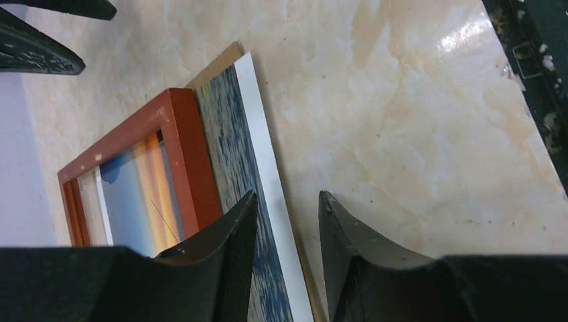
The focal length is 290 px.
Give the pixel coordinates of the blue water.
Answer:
(231, 134)

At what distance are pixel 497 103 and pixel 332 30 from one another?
0.261 ft

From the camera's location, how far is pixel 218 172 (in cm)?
20.5

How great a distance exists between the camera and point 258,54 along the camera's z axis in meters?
0.175

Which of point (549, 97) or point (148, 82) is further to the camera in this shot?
point (148, 82)

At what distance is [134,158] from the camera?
0.934 ft

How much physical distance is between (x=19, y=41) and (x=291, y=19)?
0.160 meters

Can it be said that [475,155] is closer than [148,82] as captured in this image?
Yes

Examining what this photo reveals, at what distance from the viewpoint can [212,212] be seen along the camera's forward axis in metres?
0.198

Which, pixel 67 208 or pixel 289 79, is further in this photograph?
pixel 67 208

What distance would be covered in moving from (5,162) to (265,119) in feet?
2.073

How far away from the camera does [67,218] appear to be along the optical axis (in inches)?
16.19

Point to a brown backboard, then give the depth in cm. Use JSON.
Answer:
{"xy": [221, 62], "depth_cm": 19.4}

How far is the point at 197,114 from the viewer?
0.669 feet

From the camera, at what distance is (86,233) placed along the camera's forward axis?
0.409 meters

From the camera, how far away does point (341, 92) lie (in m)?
0.143

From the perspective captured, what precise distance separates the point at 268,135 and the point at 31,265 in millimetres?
142

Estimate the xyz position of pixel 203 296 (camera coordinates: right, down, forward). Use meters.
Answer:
(-0.016, 0.026, 0.055)

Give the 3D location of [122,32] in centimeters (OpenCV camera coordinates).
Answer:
(-16.4, -12.7, 28.3)
